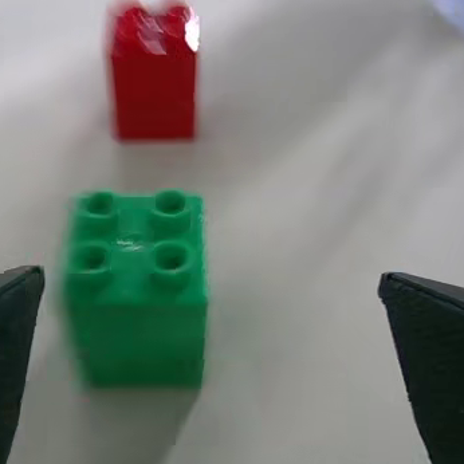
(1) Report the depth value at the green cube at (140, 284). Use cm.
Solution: In this image, the depth of the green cube at (140, 284) is roughly 11.4 centimeters.
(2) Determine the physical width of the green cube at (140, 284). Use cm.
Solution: In reality, the green cube at (140, 284) is 3.1 centimeters wide.
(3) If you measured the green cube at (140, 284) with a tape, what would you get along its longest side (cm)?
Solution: The longest side of the green cube at (140, 284) is approximately 4.8 centimeters.
